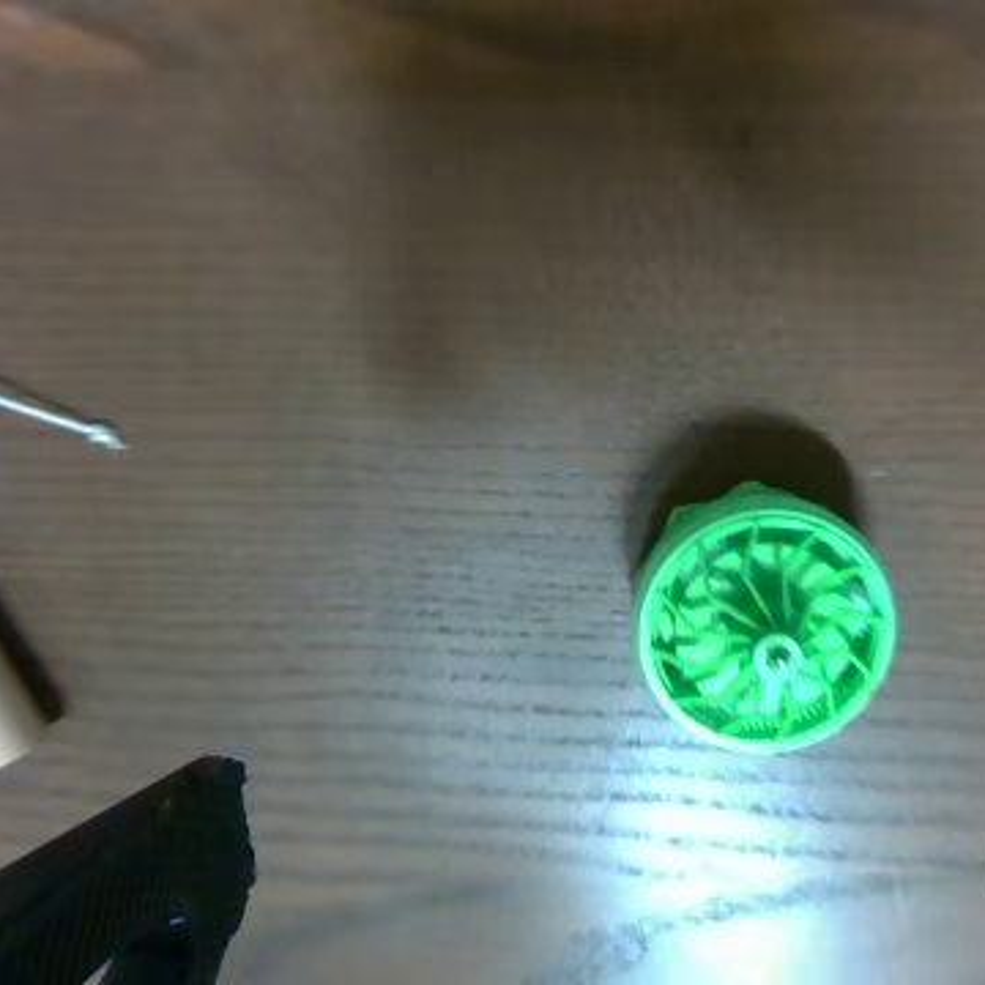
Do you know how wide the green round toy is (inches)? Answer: Approx. 2.0 inches.
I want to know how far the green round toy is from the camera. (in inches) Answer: Approx. 6.7 inches.
